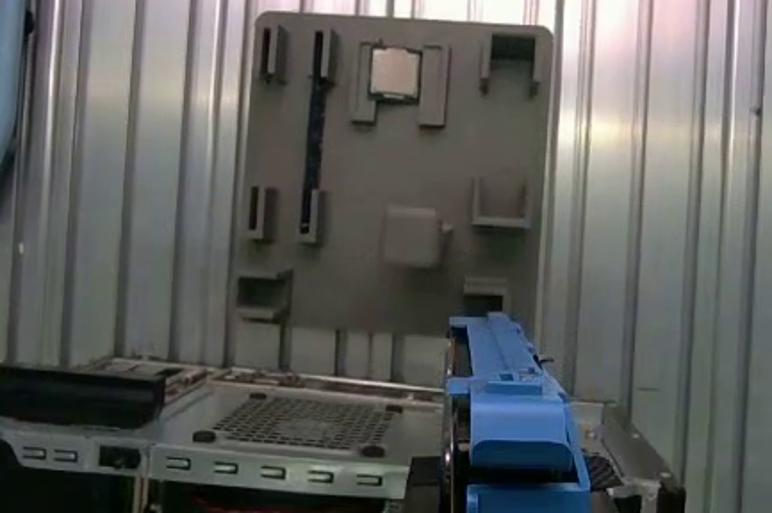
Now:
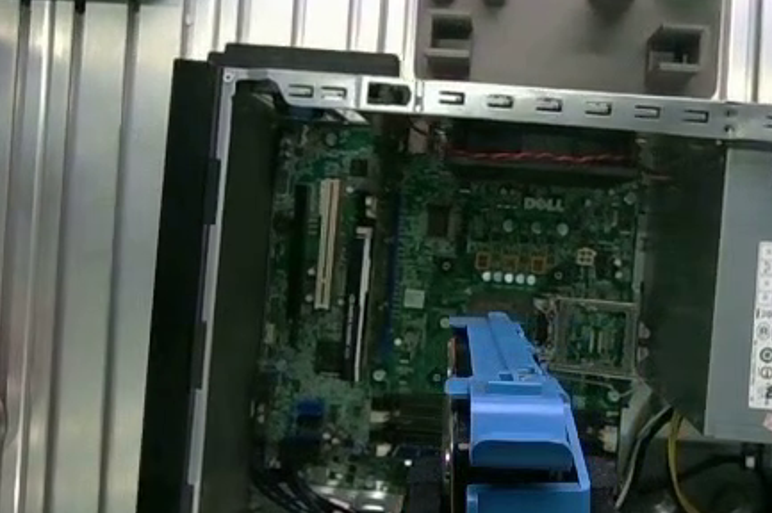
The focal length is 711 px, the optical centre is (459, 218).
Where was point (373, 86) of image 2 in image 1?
[104, 449]
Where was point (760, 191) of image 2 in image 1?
out of view
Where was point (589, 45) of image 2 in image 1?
[404, 292]
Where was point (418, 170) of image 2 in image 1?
hidden
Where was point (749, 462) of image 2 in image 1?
out of view
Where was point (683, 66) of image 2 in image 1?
hidden
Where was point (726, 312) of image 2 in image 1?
out of view
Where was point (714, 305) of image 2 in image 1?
out of view
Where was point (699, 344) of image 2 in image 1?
out of view
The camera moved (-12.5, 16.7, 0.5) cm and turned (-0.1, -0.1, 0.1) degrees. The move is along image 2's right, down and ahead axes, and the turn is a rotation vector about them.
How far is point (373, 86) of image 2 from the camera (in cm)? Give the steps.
Match in image 1: (104, 449)
Lens distortion: small
With the camera's turn undone = (104, 449) rotated by (0.1, 0.1, -0.1) degrees = (106, 448)
Shift in y = 448 - 86 = 362 px
Pixels from centre = 448 - 218 = 230 px
Depth = (focal length × move down - pixels from centre × move ahead) / shift = (711 × 16.7 - 230 × 0.5) / 362 = (11873.7 - 115) / 362 = 11758.7 / 362 = 32.5 cm
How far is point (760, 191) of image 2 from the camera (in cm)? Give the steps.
Match in image 1: out of view, so can't triangulate
Estimated depth ≈ 32.9 cm
